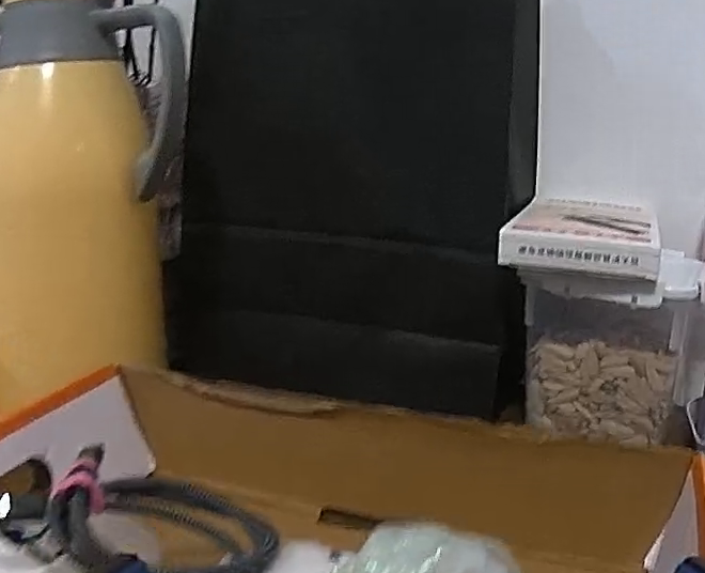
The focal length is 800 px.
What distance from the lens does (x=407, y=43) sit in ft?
1.693

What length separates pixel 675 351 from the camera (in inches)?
18.74

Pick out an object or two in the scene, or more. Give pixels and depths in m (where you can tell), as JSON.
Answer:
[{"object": "coiled black braided cable", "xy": [201, 521]}, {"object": "open cardboard box", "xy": [412, 459], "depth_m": 0.392}]

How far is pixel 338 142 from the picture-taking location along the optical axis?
1.810 feet

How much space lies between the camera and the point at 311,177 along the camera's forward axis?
0.565m

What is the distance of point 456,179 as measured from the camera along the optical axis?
1.694 feet

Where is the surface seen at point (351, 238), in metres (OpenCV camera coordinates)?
(-0.001, -0.033, 0.558)

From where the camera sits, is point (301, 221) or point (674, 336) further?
point (301, 221)

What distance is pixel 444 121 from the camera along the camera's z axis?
51.2 cm

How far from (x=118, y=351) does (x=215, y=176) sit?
0.524 ft

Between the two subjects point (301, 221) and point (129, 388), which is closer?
point (129, 388)

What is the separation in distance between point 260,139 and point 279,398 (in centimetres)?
23.3

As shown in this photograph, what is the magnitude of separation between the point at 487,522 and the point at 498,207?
0.690 ft

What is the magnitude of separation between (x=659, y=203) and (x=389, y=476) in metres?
0.327

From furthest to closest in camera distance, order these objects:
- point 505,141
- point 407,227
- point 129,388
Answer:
point 407,227 > point 505,141 > point 129,388

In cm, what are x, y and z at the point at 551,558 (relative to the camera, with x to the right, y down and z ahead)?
(9.9, 13.6, 37.3)

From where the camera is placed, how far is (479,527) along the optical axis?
0.385m

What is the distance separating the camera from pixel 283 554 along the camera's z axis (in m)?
0.297
